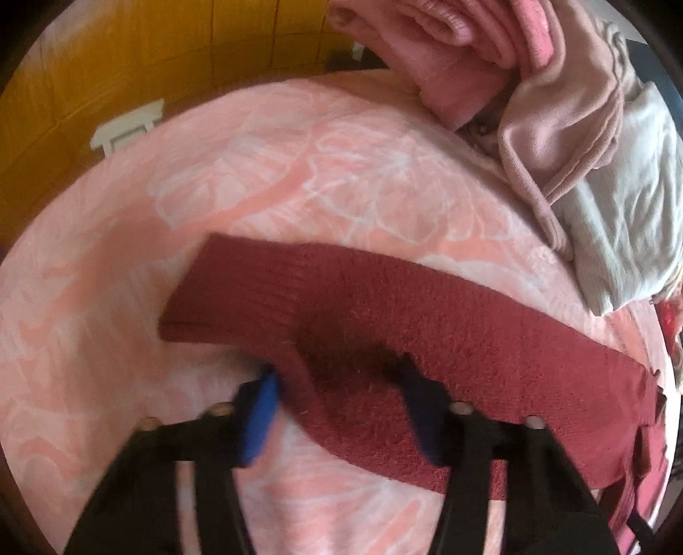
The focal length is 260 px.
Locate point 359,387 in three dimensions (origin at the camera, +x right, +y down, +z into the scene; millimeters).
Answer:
(9, 48, 124)

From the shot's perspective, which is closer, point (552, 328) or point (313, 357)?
point (313, 357)

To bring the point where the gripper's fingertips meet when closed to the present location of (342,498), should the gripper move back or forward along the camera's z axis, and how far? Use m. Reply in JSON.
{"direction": "back", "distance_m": 0.029}

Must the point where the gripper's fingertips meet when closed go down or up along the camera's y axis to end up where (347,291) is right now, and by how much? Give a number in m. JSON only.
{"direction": "up", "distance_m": 0.034}

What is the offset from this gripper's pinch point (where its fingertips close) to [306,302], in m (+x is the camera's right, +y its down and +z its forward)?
(-0.019, -0.028, 0.011)

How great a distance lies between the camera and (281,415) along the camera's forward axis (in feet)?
0.383

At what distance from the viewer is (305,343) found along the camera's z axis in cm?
13.1

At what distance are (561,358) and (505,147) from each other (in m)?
0.193

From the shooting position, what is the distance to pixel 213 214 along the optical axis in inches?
6.53

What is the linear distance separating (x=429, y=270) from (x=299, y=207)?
101 mm

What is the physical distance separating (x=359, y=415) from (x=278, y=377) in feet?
0.142

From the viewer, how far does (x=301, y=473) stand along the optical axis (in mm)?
104

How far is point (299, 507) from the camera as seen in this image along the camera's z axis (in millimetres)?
95

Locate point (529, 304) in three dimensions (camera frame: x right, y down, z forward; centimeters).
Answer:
(16.4, 1.2, 18.5)

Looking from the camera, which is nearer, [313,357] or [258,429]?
[258,429]

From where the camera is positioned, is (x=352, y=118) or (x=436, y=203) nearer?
(x=436, y=203)

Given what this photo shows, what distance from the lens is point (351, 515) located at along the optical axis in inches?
3.82

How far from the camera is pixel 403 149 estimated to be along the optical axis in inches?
9.73

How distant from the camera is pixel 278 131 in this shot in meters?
0.227

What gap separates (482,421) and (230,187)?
21.1 centimetres

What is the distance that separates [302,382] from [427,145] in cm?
28.4

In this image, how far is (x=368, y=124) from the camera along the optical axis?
0.263 meters

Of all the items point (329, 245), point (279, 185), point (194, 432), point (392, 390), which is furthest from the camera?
point (279, 185)

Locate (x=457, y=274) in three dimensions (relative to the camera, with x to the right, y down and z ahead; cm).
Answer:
(8.6, -1.2, 18.0)

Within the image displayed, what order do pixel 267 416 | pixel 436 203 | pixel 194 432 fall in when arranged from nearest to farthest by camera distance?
1. pixel 194 432
2. pixel 267 416
3. pixel 436 203

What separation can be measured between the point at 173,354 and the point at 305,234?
0.111 m

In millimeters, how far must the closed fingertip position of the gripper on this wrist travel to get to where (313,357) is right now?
14
